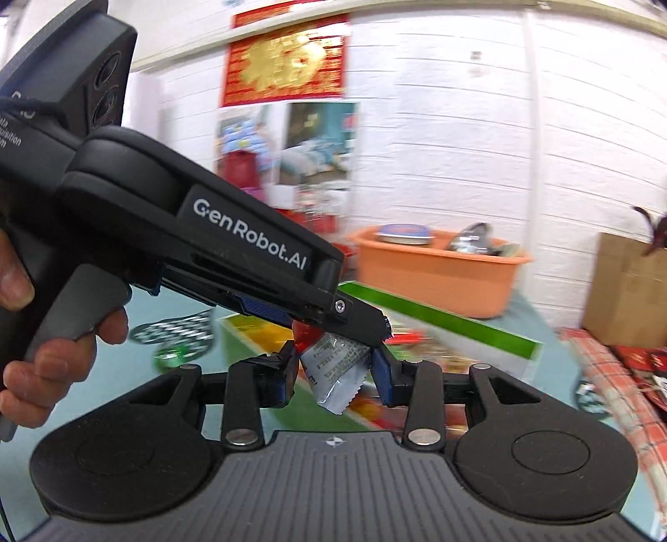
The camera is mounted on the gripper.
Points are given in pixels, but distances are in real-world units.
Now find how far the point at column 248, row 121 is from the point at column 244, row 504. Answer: My estimate is 85.2 centimetres.
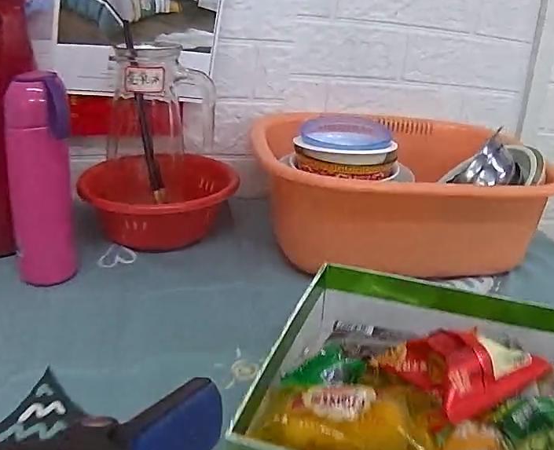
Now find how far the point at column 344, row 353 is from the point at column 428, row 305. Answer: My estimate is 8.8 centimetres.
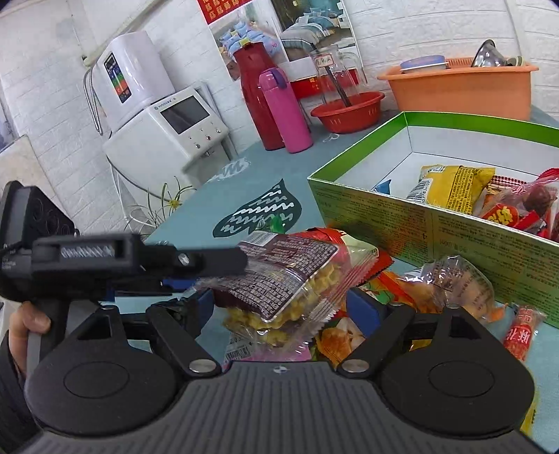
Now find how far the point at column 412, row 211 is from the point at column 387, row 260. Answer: My estimate is 6.5 centimetres.
